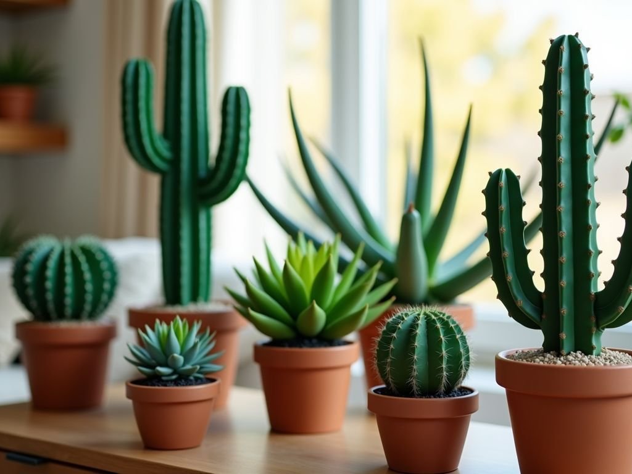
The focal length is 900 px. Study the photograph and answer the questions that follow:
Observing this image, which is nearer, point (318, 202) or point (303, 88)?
point (318, 202)

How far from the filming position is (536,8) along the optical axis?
203 cm

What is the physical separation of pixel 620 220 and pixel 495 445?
100 cm

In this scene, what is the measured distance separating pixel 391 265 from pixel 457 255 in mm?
129

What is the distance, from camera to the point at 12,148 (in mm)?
2893

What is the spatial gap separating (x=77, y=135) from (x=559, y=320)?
2372 millimetres

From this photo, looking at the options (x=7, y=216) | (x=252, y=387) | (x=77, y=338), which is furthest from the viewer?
(x=7, y=216)

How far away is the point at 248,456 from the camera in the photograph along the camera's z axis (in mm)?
1066

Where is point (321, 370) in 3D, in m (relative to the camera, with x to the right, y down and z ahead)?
(0.01, 0.18, 1.17)

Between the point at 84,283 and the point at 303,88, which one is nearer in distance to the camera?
the point at 84,283

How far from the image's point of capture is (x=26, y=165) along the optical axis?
3.23 metres

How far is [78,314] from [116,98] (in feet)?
4.77

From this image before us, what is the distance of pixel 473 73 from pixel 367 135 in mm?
315

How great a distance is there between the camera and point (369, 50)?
7.51ft

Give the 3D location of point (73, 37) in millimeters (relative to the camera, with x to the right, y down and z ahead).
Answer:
(-809, -665, 3014)

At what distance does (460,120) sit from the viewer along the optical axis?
220 cm

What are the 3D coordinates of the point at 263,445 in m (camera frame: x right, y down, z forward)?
(-0.07, 0.26, 1.13)

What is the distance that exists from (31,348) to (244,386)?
0.74 metres

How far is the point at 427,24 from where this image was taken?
2243 mm

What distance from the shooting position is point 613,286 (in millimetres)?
880

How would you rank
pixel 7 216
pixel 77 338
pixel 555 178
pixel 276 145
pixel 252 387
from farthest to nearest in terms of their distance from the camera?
pixel 7 216 → pixel 276 145 → pixel 252 387 → pixel 77 338 → pixel 555 178

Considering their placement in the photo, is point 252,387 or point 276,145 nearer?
point 252,387

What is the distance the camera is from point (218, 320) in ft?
4.32
